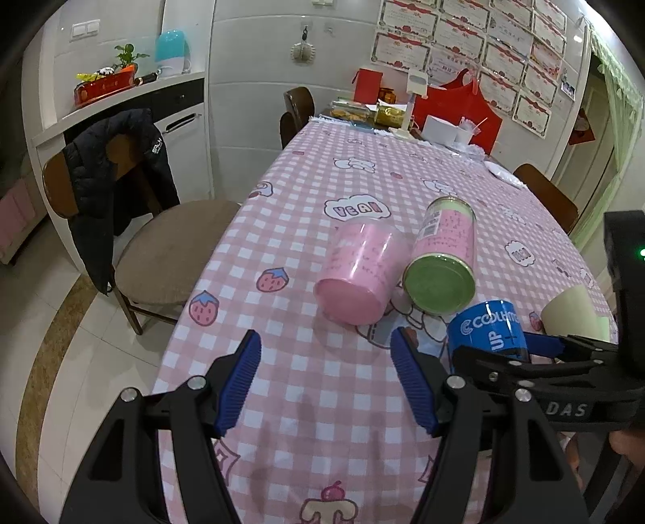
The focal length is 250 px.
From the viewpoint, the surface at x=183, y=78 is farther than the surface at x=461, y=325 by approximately 23.8 inches.
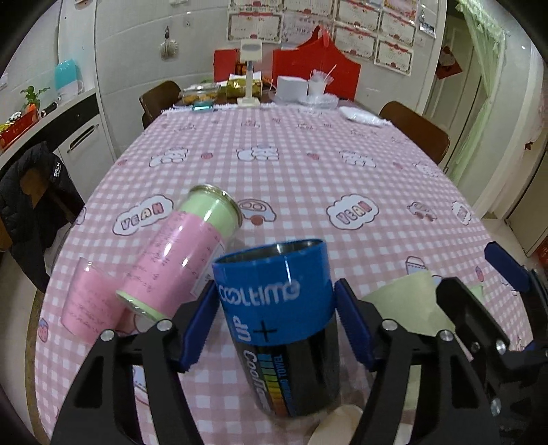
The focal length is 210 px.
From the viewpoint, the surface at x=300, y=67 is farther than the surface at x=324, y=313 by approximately 25.2 inches.
